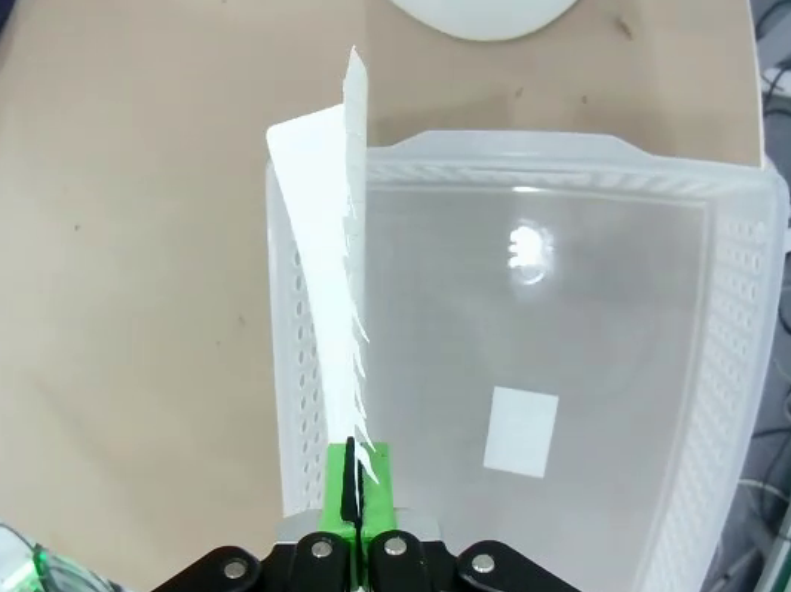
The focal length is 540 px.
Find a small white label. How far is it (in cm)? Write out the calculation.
Location: (523, 414)
Edge pixels: (489, 427), (551, 437)
Size in pixels = sqrt((551 - 489)^2 + (437 - 427)^2) = 63 px
Actual size: about 3.5 cm
Distance = focal length * actual size / size in pixels = 540 * 3.5 / 63 = 30.0 cm
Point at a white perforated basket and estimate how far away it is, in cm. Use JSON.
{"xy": [741, 202], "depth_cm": 18.6}
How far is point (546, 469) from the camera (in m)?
0.29
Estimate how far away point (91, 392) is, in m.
0.41
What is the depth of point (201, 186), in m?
0.33
